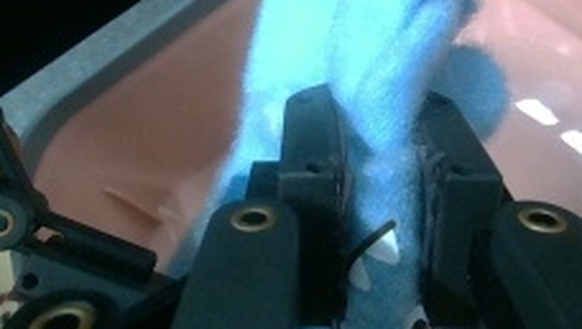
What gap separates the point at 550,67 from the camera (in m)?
0.246

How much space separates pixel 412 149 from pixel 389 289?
2.1cm

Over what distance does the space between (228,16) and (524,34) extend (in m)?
0.141

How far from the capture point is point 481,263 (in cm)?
7.1

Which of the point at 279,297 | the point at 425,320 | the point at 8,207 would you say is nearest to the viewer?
the point at 279,297

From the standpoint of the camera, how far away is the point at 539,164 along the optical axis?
23.0 cm

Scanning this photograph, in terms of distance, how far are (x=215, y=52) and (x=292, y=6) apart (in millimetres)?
154

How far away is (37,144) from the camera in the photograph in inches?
9.52

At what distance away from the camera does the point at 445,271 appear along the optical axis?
0.077 m

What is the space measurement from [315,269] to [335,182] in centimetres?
1.3

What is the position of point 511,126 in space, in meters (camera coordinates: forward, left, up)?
(0.242, -0.098, 0.017)

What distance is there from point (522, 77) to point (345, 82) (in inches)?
7.47

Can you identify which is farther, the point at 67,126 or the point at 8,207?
the point at 67,126

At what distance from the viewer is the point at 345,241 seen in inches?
3.20

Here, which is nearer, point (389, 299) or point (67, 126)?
point (389, 299)

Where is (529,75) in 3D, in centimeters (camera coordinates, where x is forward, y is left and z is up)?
(24.8, -11.0, 4.1)

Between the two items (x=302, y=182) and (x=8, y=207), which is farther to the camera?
(x=8, y=207)

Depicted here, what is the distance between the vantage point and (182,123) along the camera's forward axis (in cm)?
27.5

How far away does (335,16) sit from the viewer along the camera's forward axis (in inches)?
3.82

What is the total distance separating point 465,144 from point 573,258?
0.076 ft

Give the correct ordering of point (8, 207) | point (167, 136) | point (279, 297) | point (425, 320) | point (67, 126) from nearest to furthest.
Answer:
point (279, 297), point (425, 320), point (8, 207), point (67, 126), point (167, 136)

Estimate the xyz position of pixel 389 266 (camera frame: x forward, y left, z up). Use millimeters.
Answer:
(81, -14, -15)

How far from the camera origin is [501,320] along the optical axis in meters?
0.064
